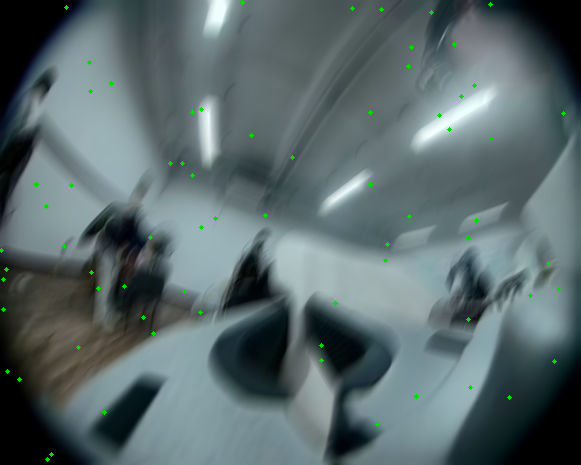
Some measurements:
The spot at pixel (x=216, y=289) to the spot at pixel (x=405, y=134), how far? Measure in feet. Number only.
16.1
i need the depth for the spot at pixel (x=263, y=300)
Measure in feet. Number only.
2.2
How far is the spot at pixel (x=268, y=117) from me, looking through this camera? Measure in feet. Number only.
6.3
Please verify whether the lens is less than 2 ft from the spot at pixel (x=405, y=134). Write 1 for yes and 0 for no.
0
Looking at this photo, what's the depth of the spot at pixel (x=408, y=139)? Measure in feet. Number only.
5.8
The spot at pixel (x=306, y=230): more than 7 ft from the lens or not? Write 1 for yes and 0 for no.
1
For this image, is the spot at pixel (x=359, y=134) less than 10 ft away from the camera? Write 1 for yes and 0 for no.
1
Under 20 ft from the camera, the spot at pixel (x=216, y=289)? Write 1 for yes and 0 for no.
1
